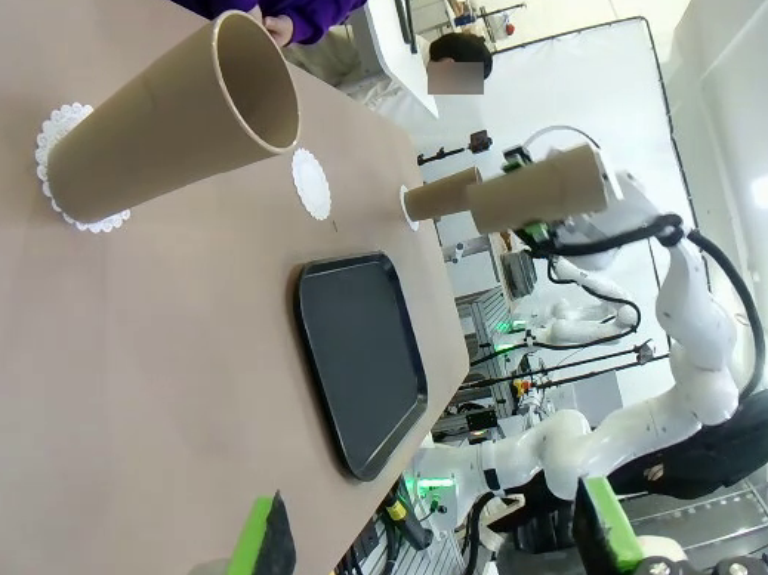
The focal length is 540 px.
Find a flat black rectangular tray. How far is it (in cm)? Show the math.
Pixel: (361, 364)
Edge pixels: (335, 260), (391, 454)
Apparent span = √((391 - 335)² + (454 - 260)²) = 202 px
True span ≈ 26.2 cm
Distance = focal length × true span / apparent span = 540 × 26.2 / 202 = 70.0 cm
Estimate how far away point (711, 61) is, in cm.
339.3
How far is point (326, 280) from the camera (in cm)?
63.9
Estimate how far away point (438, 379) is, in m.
1.026
